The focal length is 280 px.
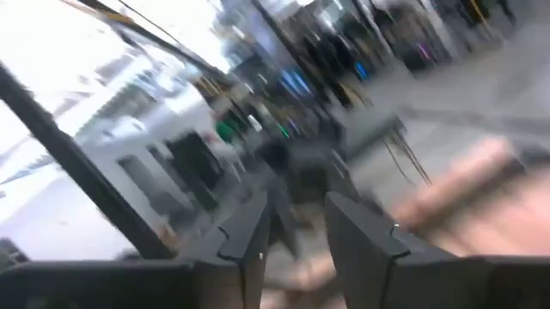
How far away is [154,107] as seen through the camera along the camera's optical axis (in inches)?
183.72

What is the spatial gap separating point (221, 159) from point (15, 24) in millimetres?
3084

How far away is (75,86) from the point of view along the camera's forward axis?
3.71 m

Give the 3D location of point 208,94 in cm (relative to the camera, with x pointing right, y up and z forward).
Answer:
(-109.6, 106.2, 479.7)

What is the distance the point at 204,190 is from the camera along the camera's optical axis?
492.4 centimetres

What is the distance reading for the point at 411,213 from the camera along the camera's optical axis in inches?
26.38

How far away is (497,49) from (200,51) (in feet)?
13.94

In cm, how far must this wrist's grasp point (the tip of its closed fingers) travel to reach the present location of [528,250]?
52.5

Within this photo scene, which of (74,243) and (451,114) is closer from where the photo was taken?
(451,114)

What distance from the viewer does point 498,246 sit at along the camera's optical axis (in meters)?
0.47

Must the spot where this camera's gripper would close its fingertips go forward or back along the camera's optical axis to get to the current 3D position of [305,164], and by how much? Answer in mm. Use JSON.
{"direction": "forward", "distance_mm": 254}

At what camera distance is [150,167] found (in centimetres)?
473.7

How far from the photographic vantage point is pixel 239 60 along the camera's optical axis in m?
4.71

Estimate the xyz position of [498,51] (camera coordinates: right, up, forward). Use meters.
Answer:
(2.933, 1.357, 3.575)

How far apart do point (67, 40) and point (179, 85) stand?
162.8 cm

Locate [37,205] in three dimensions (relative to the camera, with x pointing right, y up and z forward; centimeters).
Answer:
(-361.2, -75.8, 424.5)

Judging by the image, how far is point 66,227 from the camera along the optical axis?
440.7 cm

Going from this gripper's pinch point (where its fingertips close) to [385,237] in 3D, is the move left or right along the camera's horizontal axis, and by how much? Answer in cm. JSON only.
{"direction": "right", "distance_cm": 1.7}

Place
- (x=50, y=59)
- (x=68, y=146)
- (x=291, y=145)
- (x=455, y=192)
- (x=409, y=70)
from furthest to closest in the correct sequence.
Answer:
(x=409, y=70) > (x=50, y=59) > (x=455, y=192) > (x=68, y=146) > (x=291, y=145)

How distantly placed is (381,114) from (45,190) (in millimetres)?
5176

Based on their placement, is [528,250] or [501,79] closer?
[528,250]

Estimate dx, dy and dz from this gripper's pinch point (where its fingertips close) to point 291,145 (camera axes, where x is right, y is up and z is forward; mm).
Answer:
(20, 35, 318)

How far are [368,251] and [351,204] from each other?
0.02 meters

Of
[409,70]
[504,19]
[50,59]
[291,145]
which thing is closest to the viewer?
[291,145]

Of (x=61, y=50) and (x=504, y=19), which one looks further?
(x=504, y=19)

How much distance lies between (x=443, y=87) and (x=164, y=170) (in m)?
4.45

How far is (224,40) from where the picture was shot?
15.028 feet
